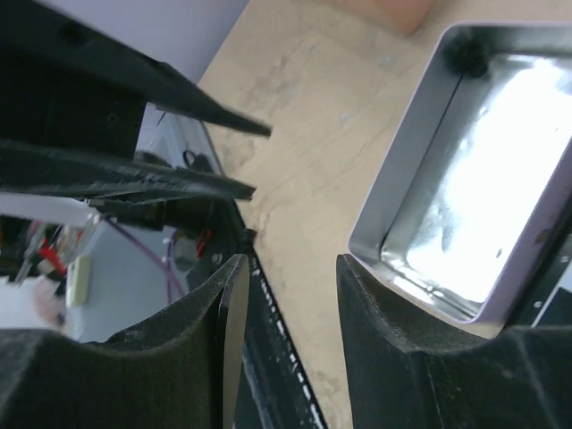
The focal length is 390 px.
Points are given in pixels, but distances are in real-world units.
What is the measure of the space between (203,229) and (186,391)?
0.48 meters

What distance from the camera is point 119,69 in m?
0.15

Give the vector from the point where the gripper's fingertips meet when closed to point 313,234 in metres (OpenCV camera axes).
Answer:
(0.026, 0.003, 0.256)

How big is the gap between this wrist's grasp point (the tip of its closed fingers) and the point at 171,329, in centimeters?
7.7

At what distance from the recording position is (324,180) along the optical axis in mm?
410

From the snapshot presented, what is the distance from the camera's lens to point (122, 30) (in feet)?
2.02

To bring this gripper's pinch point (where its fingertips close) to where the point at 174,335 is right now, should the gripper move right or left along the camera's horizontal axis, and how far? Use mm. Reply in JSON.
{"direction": "left", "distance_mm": 23}

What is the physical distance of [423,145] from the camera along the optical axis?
1.045 ft

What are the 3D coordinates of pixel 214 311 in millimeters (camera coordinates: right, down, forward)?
(-17, 23, 91)

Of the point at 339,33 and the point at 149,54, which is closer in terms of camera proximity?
the point at 339,33

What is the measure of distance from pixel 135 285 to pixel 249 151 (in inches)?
13.04

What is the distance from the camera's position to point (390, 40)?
38.7cm

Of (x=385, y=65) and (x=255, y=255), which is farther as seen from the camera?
(x=255, y=255)

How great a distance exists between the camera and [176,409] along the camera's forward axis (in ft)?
0.20

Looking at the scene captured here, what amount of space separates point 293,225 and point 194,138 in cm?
29.8

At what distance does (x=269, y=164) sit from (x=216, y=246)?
12.8 cm

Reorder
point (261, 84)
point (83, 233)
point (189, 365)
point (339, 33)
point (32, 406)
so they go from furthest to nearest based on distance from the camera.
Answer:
point (83, 233)
point (261, 84)
point (339, 33)
point (189, 365)
point (32, 406)

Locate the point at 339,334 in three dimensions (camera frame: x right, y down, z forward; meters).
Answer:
(0.049, 0.111, 0.354)

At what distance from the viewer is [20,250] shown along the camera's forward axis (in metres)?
1.51

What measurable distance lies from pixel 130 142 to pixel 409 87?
26.5cm

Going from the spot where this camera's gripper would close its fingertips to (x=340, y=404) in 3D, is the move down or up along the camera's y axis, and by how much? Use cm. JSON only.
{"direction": "down", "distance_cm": 15.0}

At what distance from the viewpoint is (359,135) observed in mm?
389

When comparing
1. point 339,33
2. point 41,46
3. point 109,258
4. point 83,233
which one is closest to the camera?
point 41,46

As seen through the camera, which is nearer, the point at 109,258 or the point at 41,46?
the point at 41,46

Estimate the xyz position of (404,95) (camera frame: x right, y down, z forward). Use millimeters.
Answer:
(110, -111, 360)

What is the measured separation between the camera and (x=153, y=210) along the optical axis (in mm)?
456
